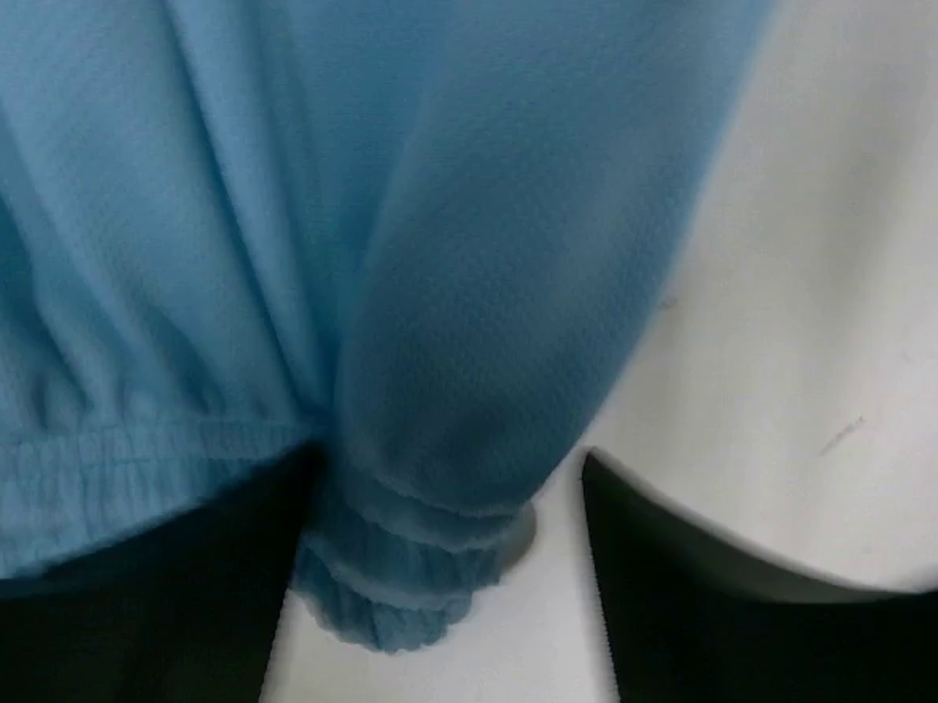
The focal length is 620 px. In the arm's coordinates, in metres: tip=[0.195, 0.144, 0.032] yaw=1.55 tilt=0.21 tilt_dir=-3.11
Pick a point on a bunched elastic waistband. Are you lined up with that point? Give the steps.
Bunched elastic waistband: pixel (409, 573)
Spot straight below the gripper: (443, 463)
Error right in the picture ≈ -0.008 m
Error up in the picture ≈ -0.016 m
Picture right, in the arm's axes = (cos(yaw), sin(yaw)) = (cos(1.55), sin(1.55)) = (0.021, 1.000)
Picture up, in the arm's axes = (-sin(yaw), cos(yaw)) = (-1.000, 0.021)
Move = error right × picture right + error up × picture up = -0.008 × (0.021, 1.000) + (-0.016) × (-1.000, 0.021) = (0.016, -0.008) m
Goal = tip + move = (0.195, 0.144) + (0.016, -0.008) = (0.211, 0.136) m
Distance to move = √(0.016² + (-0.008)²) = 0.018 m
Lined up (within 0.02 m)? 0.018 < 0.02, so yes
